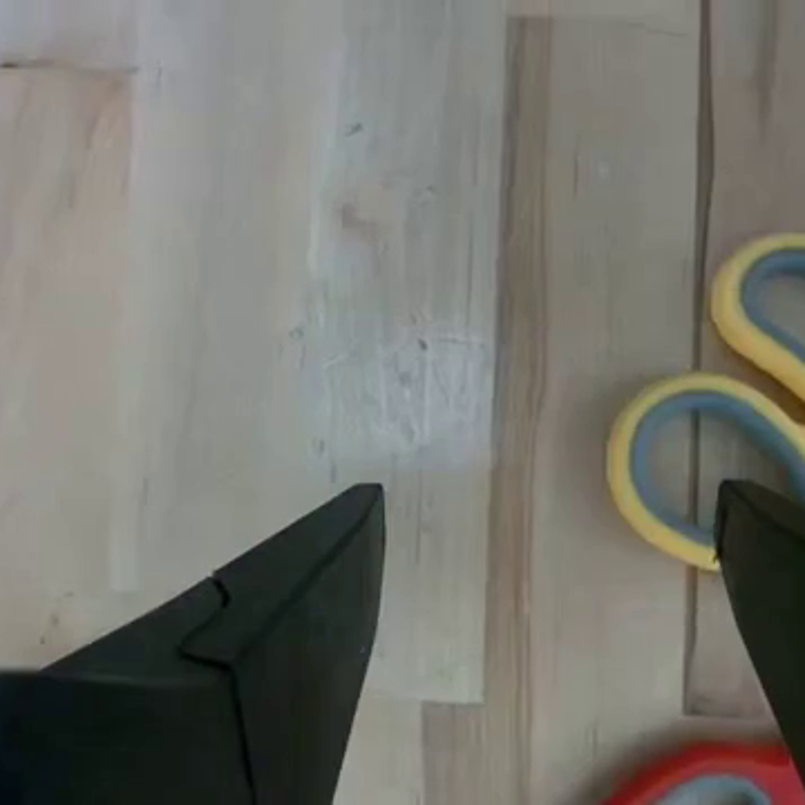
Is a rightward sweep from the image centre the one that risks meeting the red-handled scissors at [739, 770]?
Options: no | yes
yes
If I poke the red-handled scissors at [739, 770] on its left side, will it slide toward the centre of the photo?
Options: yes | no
no
